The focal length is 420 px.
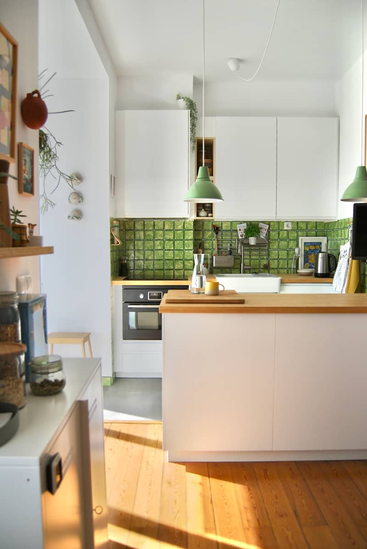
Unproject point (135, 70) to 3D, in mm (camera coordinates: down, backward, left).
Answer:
(-1980, -4098, 471)

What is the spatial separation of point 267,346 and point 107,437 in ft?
4.05

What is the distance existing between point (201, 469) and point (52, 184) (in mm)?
2711

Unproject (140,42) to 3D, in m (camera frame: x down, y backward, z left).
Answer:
(-1.94, -3.51, 0.36)

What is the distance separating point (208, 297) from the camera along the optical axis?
252cm

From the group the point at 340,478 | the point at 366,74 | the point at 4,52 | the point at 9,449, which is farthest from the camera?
the point at 366,74

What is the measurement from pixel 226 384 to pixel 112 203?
86.3 inches

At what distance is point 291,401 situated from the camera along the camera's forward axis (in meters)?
2.45

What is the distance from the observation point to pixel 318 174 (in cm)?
427

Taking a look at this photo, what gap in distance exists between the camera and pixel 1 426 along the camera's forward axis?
3.47ft

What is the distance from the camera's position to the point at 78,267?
3.85 metres

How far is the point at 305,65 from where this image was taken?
4.02 meters

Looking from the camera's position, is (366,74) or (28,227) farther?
(366,74)

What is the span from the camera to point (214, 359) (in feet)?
7.97

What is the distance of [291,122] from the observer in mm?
4250

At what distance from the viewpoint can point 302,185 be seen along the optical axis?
4.28 meters

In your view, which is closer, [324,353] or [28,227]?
[28,227]

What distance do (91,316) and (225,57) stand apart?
264 centimetres

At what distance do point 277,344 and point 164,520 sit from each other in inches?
42.5

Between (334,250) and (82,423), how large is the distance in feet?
12.3

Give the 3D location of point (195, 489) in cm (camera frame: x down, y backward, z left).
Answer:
(114, -223, -6)

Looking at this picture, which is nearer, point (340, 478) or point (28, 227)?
point (28, 227)

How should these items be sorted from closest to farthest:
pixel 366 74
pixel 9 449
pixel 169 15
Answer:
pixel 9 449 < pixel 169 15 < pixel 366 74
